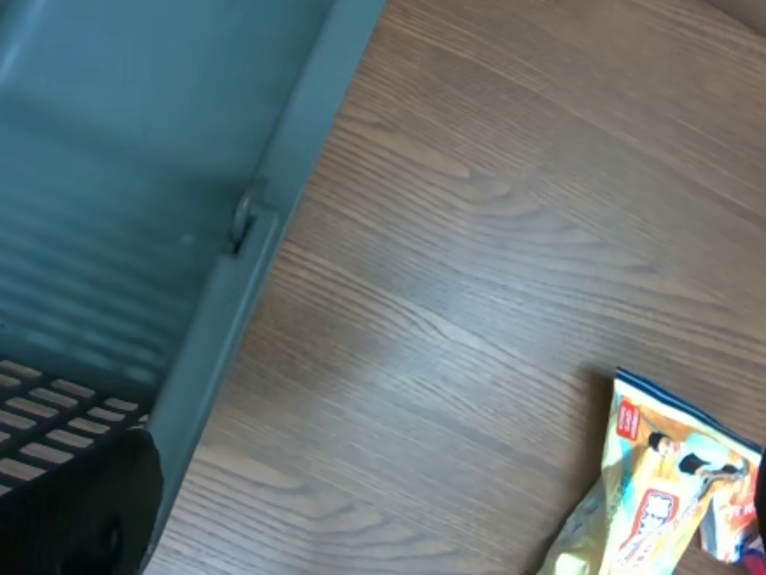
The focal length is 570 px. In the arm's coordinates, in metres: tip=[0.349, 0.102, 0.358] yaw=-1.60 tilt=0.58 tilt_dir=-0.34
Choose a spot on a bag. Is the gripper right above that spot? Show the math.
Bag: at (665, 488)
Where the gripper would land: (357, 347)
Gap right in the image ≈ 0.228 m
Gap up in the image ≈ -0.103 m
Image right, in the arm's axes = (cos(yaw), sin(yaw)) = (cos(-1.60), sin(-1.60)) = (-0.029, -1.000)
Image up, in the arm's axes = (-sin(yaw), cos(yaw)) = (1.000, -0.029)
Move = gap right · image right + gap up · image up = 0.228 · (-0.029, -1.000) + (-0.103) · (1.000, -0.029) = (-0.110, -0.225) m
Goal = tip + move = (0.349, 0.102) + (-0.110, -0.225) = (0.239, -0.123) m
Length of the move = √((-0.110)² + (-0.225)²) = 0.250 m
Lined up (within 0.02 m)? 0.250 ≥ 0.02, so no
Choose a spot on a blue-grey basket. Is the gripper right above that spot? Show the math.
Blue-grey basket: at (116, 208)
Where the gripper would land: (357, 347)
Gap right in the image ≈ -0.173 m
Gap up in the image ≈ 0.099 m
Image right, in the arm's axes = (cos(yaw), sin(yaw)) = (cos(-1.60), sin(-1.60)) = (-0.029, -1.000)
Image up, in the arm's axes = (-sin(yaw), cos(yaw)) = (1.000, -0.029)
Move = gap right · image right + gap up · image up = -0.173 · (-0.029, -1.000) + 0.099 · (1.000, -0.029) = (0.104, 0.170) m
Goal = tip + move = (0.349, 0.102) + (0.104, 0.170) = (0.453, 0.272) m
Length of the move = √(0.104² + 0.170²) = 0.199 m
Lined up (within 0.02 m)? 0.199 ≥ 0.02, so no
